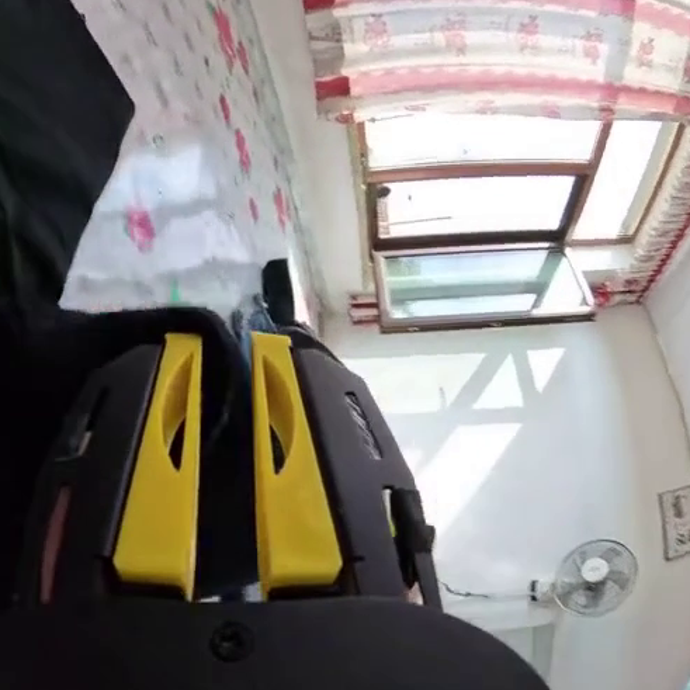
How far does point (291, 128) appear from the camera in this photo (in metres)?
1.680

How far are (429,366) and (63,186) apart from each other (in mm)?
2614

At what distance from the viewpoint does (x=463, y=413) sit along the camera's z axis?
254.6 centimetres

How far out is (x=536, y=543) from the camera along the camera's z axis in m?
2.089

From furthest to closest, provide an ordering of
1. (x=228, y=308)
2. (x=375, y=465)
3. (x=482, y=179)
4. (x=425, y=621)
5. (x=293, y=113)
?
(x=482, y=179) > (x=293, y=113) > (x=228, y=308) > (x=375, y=465) > (x=425, y=621)

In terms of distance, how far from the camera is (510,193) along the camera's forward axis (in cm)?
239.9

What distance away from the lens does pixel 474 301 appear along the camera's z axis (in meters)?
3.037

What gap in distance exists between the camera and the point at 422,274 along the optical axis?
286.6 cm

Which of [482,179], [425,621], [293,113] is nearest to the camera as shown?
[425,621]

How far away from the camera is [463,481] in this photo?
91.77 inches

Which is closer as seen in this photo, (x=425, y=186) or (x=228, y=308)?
(x=228, y=308)

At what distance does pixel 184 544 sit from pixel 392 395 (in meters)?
2.628

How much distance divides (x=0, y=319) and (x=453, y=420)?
100.82 inches

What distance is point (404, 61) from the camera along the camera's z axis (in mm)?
1378

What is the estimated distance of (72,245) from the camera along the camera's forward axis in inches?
11.45

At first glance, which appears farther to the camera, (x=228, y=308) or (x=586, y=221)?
(x=586, y=221)

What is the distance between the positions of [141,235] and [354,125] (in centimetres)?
152.3

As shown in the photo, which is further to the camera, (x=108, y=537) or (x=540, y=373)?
(x=540, y=373)

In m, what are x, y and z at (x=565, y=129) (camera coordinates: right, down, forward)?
(1.363, -1.201, 1.971)

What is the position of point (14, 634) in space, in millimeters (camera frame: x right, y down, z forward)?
(-44, 44, 34)

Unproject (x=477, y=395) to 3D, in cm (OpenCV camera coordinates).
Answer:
(88.9, 33.1, 259.8)

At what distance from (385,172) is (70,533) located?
2.408 metres

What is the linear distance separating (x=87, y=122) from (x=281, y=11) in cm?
140.2
